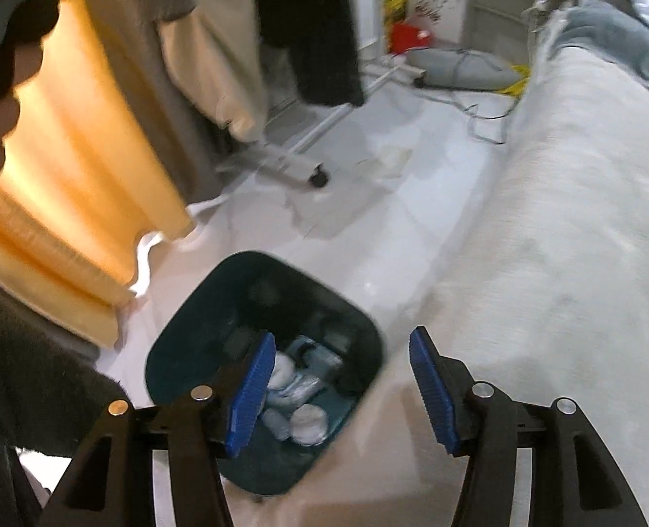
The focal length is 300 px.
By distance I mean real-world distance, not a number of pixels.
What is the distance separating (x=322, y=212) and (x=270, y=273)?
380 millimetres

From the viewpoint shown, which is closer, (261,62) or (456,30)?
(261,62)

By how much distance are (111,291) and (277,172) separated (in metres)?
0.533

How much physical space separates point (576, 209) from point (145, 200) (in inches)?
28.65

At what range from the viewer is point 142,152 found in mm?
491

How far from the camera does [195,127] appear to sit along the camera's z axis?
57.1 cm

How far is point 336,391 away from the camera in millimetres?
498

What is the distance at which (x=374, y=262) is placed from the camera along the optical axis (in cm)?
62.6

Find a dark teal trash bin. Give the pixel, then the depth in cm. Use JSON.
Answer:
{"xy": [186, 326], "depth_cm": 32.4}

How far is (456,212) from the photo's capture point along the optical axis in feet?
2.189

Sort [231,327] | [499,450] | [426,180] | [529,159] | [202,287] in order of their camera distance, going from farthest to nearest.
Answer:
[426,180] > [231,327] > [202,287] > [529,159] > [499,450]

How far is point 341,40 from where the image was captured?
361 millimetres

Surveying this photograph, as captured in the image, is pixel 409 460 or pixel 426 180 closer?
pixel 409 460

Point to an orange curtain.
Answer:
[74, 146]

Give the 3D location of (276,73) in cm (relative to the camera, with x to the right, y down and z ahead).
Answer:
(-12.1, -45.6, 61.1)

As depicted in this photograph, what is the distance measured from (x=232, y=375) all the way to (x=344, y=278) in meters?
0.535

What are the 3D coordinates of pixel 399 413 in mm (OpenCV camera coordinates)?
(38, 79, 140)

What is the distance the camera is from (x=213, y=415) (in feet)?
0.228

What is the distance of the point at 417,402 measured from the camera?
137mm
